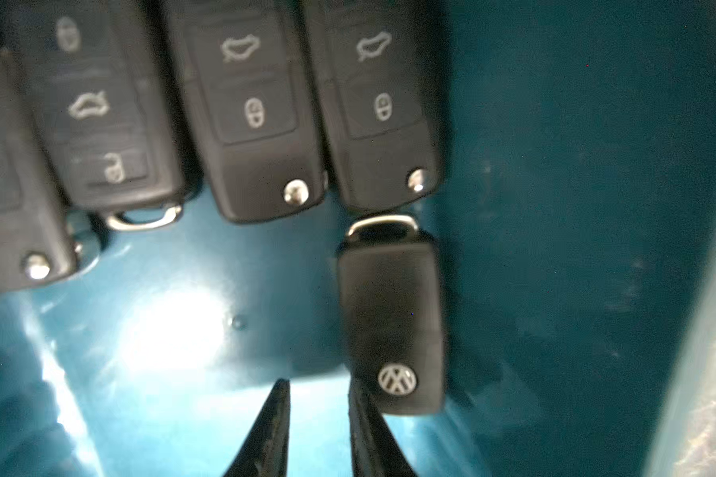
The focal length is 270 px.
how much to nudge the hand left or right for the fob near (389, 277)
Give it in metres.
0.019 meters to the right

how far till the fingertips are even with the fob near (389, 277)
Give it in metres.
~0.005 meters

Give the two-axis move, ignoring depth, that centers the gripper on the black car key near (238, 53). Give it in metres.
0.021 meters to the left / 0.096 meters up

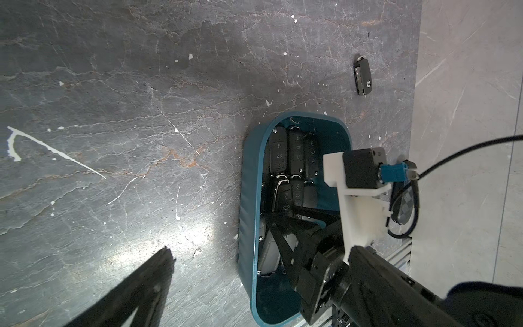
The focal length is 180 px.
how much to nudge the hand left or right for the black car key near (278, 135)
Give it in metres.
0.025 meters to the right

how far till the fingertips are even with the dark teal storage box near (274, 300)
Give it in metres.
~0.078 meters

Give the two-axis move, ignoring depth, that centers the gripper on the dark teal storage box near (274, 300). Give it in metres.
0.019 meters to the right / 0.188 meters down

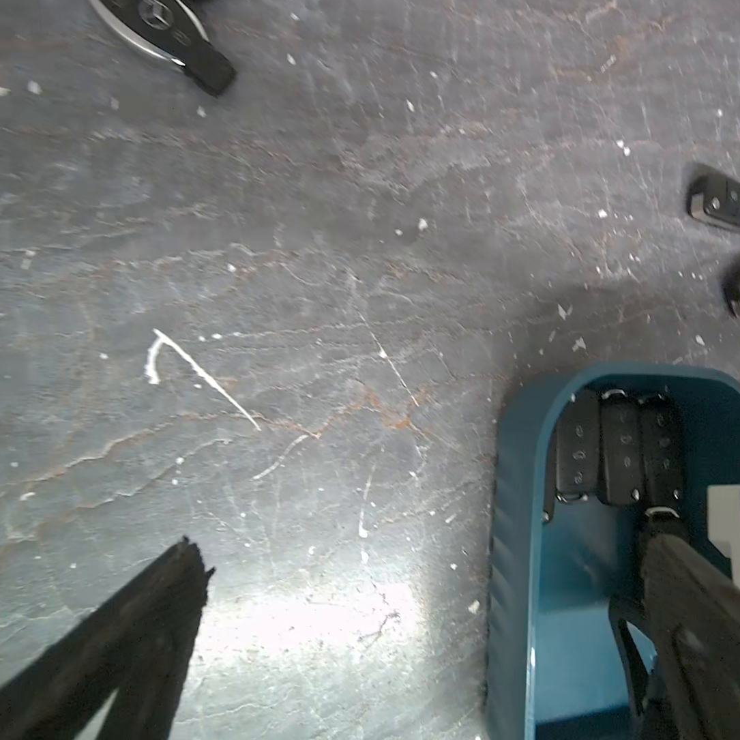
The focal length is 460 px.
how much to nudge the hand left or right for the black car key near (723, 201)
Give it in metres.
0.223 meters to the right

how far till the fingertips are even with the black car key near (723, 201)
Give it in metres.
~0.278 meters

